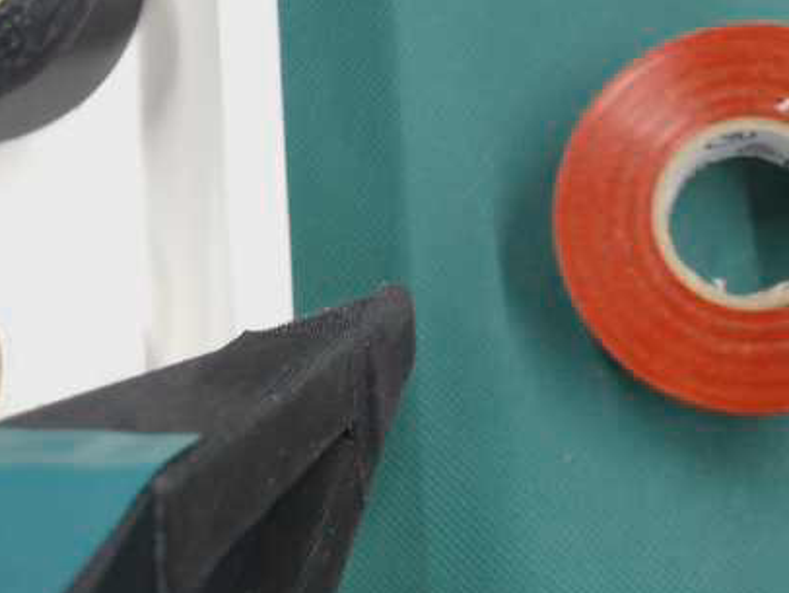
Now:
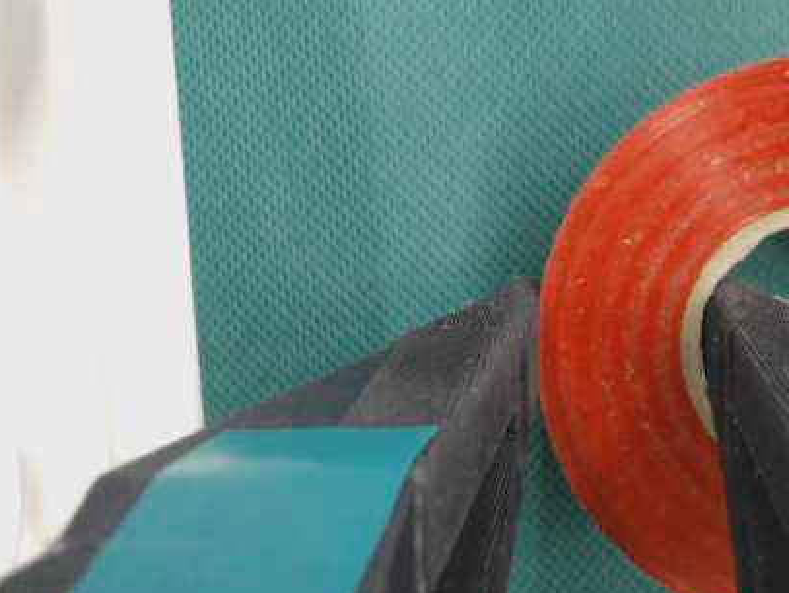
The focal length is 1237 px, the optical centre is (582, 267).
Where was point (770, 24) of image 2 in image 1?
[703, 25]
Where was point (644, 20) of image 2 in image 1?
[616, 27]
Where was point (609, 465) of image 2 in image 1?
[605, 301]
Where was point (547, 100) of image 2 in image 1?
[551, 83]
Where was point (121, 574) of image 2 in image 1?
on the gripper
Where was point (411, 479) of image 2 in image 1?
on the gripper
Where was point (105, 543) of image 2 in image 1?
on the gripper
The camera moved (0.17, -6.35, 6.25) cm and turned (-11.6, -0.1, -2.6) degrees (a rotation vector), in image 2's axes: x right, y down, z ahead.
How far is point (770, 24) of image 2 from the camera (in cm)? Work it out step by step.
In image 1: (703, 25)
Lens distortion: small
With the camera's turn undone = (703, 25) rotated by (11.6, 0.1, 2.6) degrees = (730, -243)
Parallax in y = -243 − 24 = -267 px
Pixels from centre = -243 − 267 = -510 px
Depth = (focal length × move down − pixels from centre × move ahead) / parallax = (1237 × (-6.35) − (-510) × 6.25) / (-267) = (-7854.95 − (-3187.5)) / (-267) = -4667.45 / (-267) = 17.5 cm
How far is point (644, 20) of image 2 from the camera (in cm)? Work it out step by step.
In image 1: (616, 27)
Lens distortion: small
With the camera's turn undone = (616, 27) rotated by (11.6, 0.1, 2.6) degrees = (638, -245)
Parallax in y = -245 − 20 = -265 px
Pixels from centre = -245 − 267 = -512 px
Depth = (focal length × move down − pixels from centre × move ahead) / parallax = (1237 × (-6.35) − (-512) × 6.25) / (-265) = (-7854.95 − (-3200)) / (-265) = -4654.95 / (-265) = 17.6 cm
